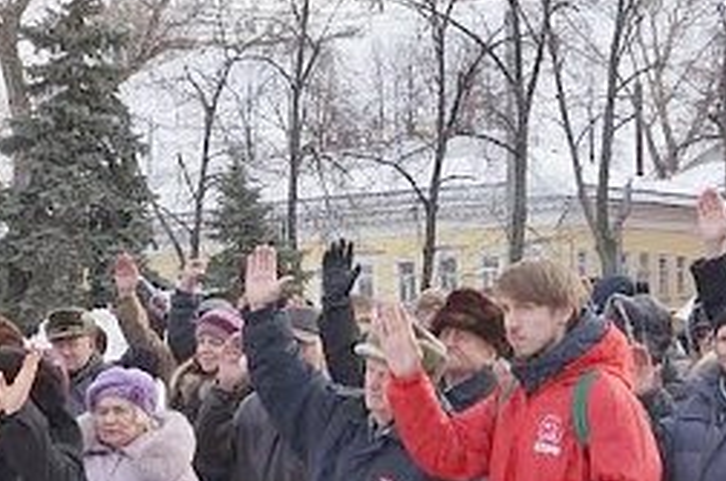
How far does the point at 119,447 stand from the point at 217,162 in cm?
4123

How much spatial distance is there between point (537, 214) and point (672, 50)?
8.96 metres

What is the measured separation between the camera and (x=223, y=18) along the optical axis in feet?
123

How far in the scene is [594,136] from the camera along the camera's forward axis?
41822 millimetres

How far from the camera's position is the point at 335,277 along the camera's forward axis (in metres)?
6.48

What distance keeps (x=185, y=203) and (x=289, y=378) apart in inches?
1713

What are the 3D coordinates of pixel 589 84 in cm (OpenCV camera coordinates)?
(472, -325, 4067)

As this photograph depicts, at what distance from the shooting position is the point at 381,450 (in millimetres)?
6018

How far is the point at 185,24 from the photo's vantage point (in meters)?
37.0

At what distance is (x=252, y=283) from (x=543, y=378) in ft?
4.14

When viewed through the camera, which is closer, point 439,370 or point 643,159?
point 439,370

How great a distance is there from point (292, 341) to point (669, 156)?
145 ft

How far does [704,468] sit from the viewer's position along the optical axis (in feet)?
19.6

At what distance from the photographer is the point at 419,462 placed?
580 cm

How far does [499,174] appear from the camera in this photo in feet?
173

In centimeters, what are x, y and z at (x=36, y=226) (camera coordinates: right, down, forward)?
(-441, -19, 2656)

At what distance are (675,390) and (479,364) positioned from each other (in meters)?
1.98

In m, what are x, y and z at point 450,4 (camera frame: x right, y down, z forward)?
(1.62, -4.37, 36.06)

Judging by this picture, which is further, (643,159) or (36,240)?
(643,159)

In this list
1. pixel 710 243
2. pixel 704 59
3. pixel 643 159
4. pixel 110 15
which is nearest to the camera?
pixel 710 243

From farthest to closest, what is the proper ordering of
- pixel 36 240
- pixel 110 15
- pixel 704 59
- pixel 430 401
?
pixel 704 59 > pixel 110 15 > pixel 36 240 > pixel 430 401

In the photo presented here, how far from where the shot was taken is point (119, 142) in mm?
27050

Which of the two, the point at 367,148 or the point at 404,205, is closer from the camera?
the point at 367,148
